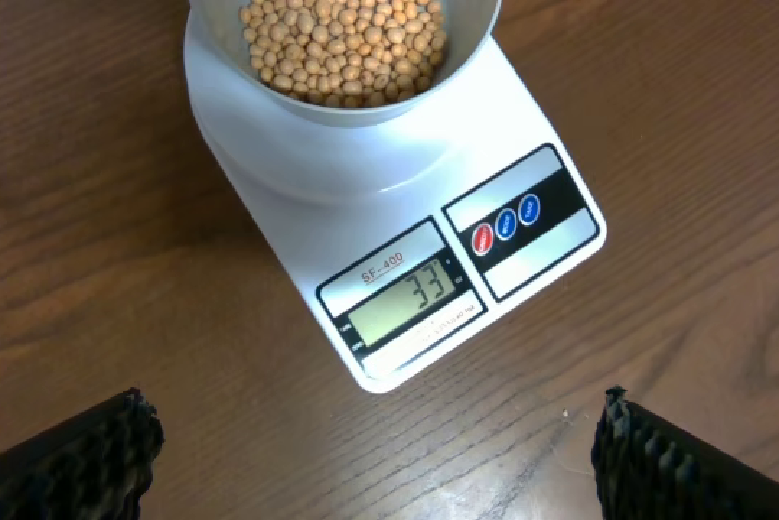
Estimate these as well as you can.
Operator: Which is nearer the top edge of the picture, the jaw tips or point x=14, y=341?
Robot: point x=14, y=341
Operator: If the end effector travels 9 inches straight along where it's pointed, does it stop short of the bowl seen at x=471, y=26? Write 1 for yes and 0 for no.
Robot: 0
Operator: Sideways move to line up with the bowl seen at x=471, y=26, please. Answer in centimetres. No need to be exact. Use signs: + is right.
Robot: 4
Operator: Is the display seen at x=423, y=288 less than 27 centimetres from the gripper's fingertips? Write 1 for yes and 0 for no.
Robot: 1
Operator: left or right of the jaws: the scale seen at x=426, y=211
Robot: right
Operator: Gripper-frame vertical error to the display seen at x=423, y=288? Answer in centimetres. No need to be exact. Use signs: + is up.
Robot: -4
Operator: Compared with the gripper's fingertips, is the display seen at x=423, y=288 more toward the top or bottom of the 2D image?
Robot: top
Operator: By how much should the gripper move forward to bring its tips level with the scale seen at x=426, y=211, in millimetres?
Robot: 145
